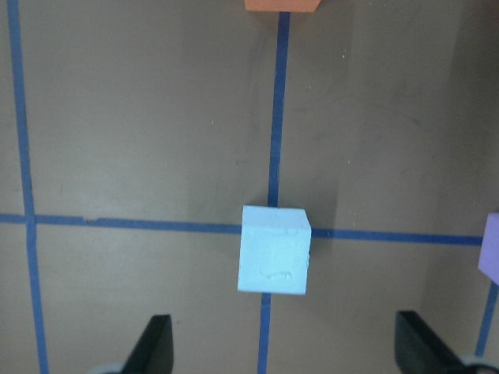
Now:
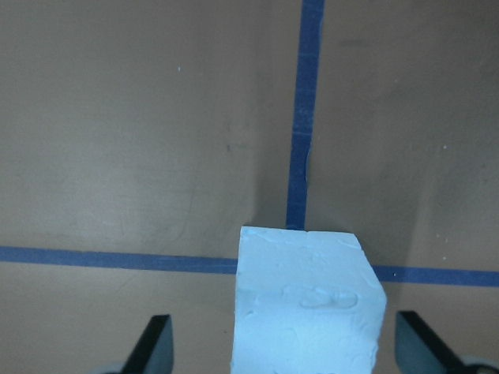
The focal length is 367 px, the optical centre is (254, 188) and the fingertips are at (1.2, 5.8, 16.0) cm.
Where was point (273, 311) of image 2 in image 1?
[259, 237]
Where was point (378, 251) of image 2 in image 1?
[318, 220]
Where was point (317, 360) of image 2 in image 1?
[281, 264]
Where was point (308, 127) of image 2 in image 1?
[278, 152]
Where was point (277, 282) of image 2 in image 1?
[261, 225]
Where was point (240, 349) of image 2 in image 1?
[243, 258]
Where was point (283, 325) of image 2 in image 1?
[264, 244]
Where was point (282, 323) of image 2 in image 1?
[264, 243]
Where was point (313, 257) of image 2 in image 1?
[280, 217]
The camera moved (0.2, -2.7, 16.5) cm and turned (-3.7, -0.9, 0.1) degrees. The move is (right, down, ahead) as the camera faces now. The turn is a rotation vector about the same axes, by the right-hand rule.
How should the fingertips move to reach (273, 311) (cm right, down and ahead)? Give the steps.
In image 1: (259, 237)
Lens distortion: small
With the camera's turn undone = (259, 237) rotated by (3.7, 0.9, -0.1) degrees = (265, 213)
Parallax in y = 213 - 311 = -98 px
Pixels from centre = 213 - 188 = 25 px
Depth = (focal length * move down - pixels from centre * move ahead) / parallax = (367 * (-2.7) - 25 * 16.5) / (-98) = (-990.9 - 412.5) / (-98) = -1403.4 / (-98) = 14.3 cm
Right of the camera = (x - centre x) * depth / focal length = (273 - 254) * 14.3 / 367 = 0.7 cm
Down from the camera = (y - centre y) * depth / focal length = (311 - 188) * 14.3 / 367 = 4.8 cm
From the fingertips = (right, down, depth) - fingertips = (0.7, 4.8, 14.3) - (1.2, 5.8, 16.0) = (-0.5, -1.0, -1.7) cm
If I closed now, would that point be between the fingertips? maybe
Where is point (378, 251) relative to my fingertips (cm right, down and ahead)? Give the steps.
In image 1: (318, 220)
Lens distortion: small
With the camera's turn undone = (318, 220) rotated by (3.7, 0.9, -0.1) degrees = (324, 196)
Parallax in y = 196 - 251 = -55 px
Pixels from centre = 196 - 188 = 8 px
Depth = (focal length * move down - pixels from centre * move ahead) / parallax = (367 * (-2.7) - 8 * 16.5) / (-55) = (-990.9 - 132) / (-55) = -1122.9 / (-55) = 20.4 cm
Right of the camera = (x - centre x) * depth / focal length = (378 - 254) * 20.4 / 367 = 6.9 cm
Down from the camera = (y - centre y) * depth / focal length = (251 - 188) * 20.4 / 367 = 3.5 cm
From the fingertips = (right, down, depth) - fingertips = (6.9, 3.5, 20.4) - (1.2, 5.8, 16.0) = (5.7, -2.3, 4.4) cm
If I closed now, would that point be between the fingertips? no
